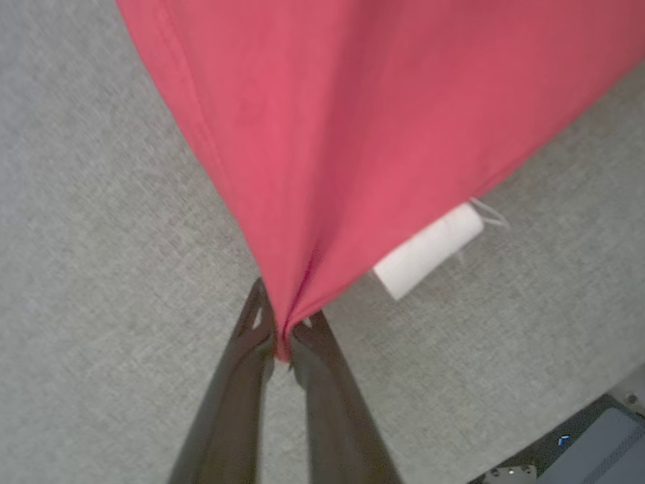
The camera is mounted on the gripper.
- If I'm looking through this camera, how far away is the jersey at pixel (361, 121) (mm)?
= 103
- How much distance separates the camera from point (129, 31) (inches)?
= 4.1
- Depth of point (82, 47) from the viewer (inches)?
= 4.3
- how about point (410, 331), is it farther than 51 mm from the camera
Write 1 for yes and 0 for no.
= 1
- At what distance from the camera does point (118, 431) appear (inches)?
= 4.7
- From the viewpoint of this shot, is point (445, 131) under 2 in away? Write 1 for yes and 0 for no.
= 0
